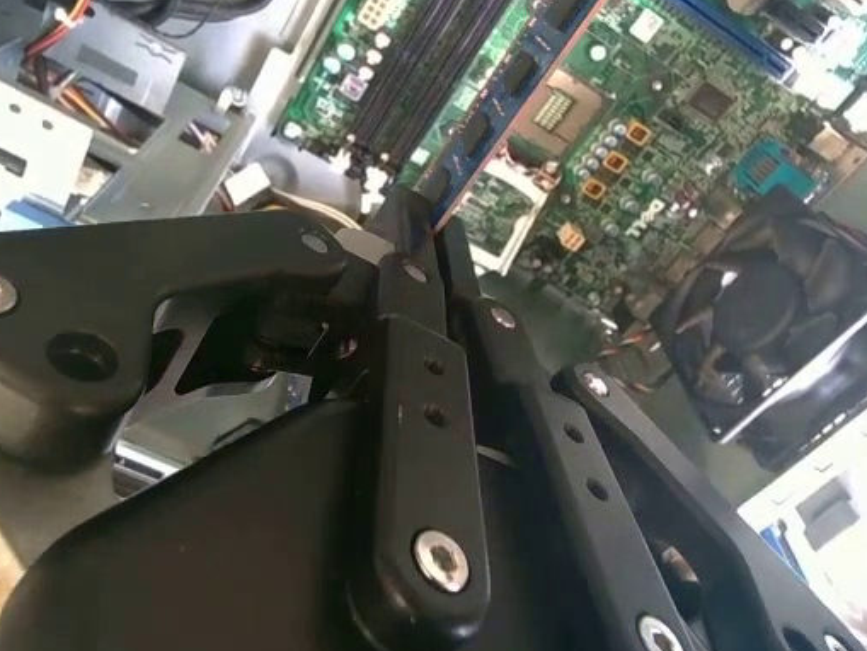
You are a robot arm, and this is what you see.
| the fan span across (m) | 0.092 |
